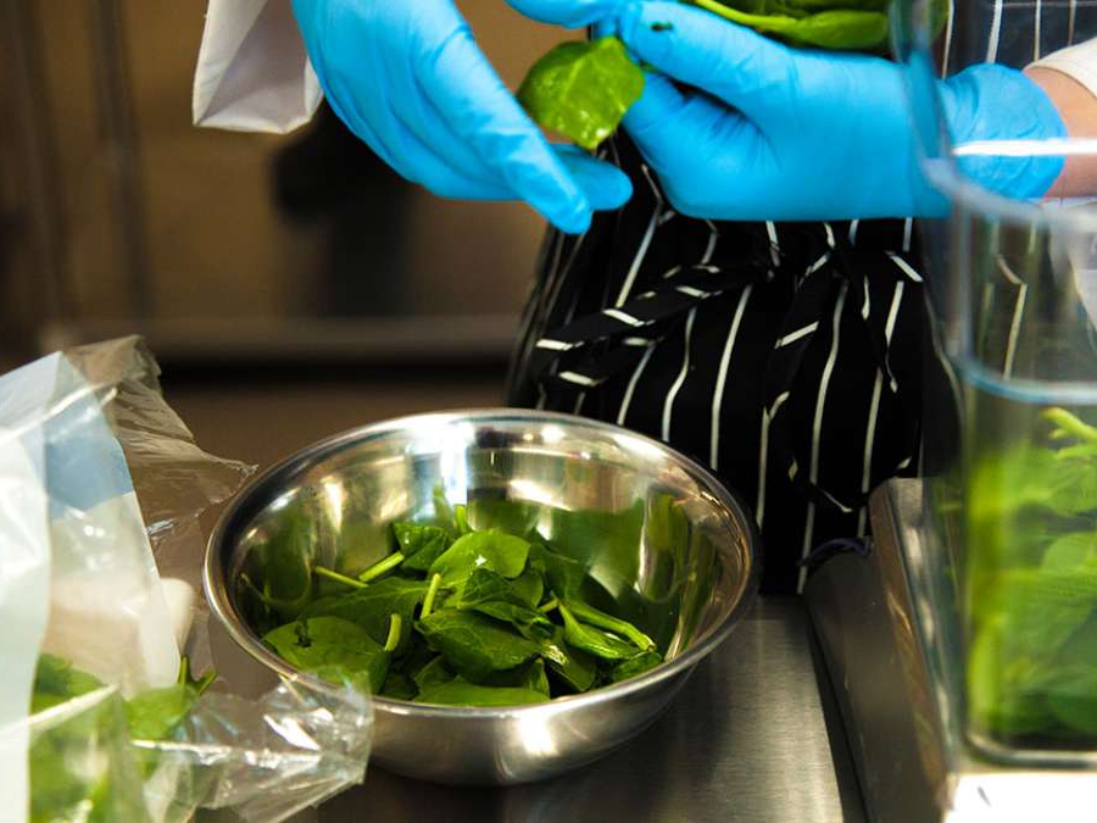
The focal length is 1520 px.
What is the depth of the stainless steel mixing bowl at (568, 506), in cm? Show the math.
Opposite edges: (207, 592), (754, 592)
True span ~ 28.7 cm
Span in pixels = 754 - 207 = 547 px
Distance = focal length * true span / span in pixels = 1520 * 28.7 / 547 = 79.8 cm
